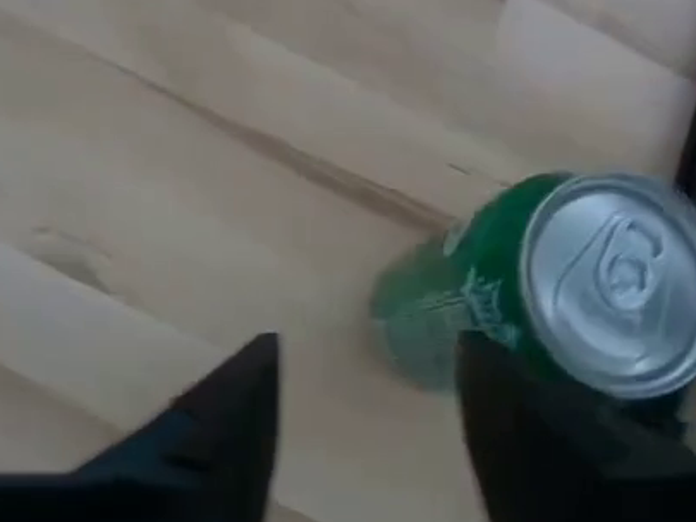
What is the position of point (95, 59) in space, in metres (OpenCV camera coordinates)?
(-0.113, -0.090, 0.241)

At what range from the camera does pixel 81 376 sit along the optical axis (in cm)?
21.7

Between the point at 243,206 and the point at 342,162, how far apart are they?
0.166 ft

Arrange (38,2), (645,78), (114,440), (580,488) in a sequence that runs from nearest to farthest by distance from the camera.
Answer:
(580,488) → (114,440) → (38,2) → (645,78)

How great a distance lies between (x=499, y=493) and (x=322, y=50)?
0.226 m

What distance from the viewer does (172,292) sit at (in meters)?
0.231

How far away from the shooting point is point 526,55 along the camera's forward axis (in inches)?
11.38

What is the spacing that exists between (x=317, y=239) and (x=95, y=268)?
0.311 feet

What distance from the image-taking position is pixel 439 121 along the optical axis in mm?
272

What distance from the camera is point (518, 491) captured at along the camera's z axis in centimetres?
8.1

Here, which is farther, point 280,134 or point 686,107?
point 686,107

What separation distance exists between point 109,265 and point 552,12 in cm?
25.4

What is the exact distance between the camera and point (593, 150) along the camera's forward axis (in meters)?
0.287

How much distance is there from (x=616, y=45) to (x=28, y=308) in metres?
0.313

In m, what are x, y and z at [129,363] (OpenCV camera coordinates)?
(-0.089, 0.042, 0.222)

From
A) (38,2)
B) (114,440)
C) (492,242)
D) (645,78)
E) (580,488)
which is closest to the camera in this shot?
(580,488)

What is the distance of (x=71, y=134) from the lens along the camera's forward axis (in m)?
0.233

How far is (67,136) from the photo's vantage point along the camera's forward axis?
0.762ft

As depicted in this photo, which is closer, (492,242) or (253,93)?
(492,242)

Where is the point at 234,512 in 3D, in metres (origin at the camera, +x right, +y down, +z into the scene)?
(-0.013, 0.030, 0.065)

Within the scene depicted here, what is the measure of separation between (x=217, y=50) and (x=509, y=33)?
0.148 meters

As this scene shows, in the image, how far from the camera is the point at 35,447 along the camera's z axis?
0.687 feet

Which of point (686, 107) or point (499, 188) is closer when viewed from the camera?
point (499, 188)
